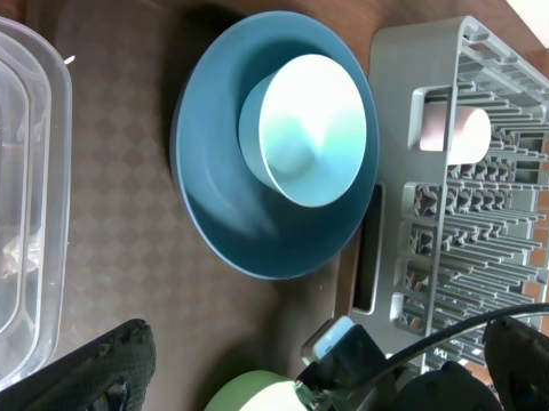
Compared with the jaws, the cup at (303, 112) is off to the left.
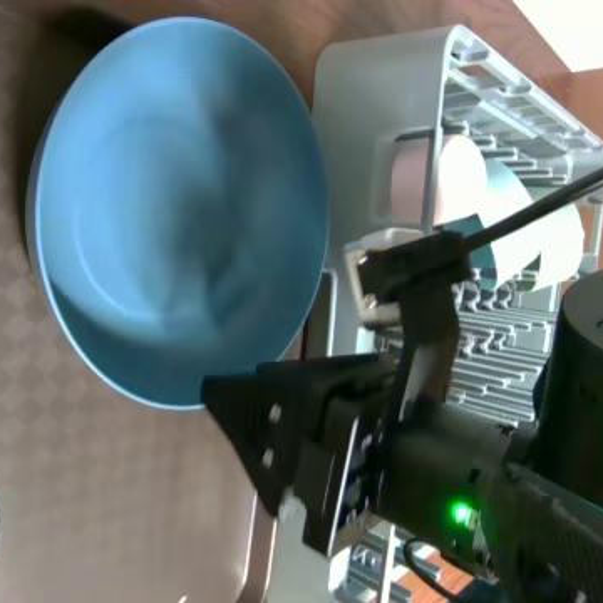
Compared with the jaws, the light-blue bowl at (176, 210) is off to the left.
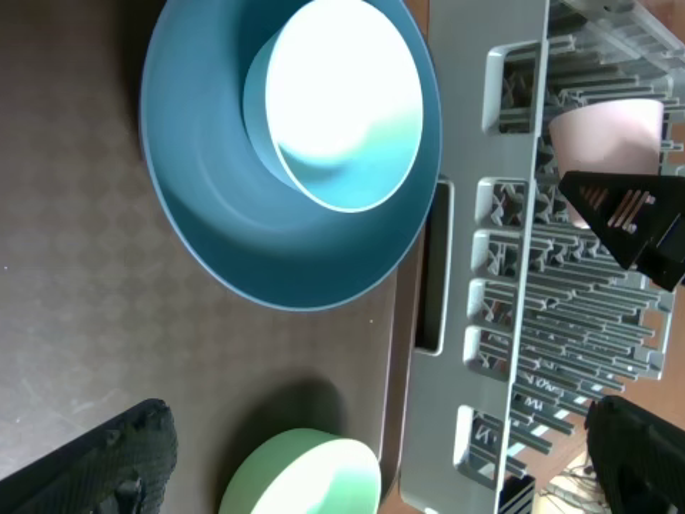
Compared with the jaws, the cup at (605, 134) is off to the right.
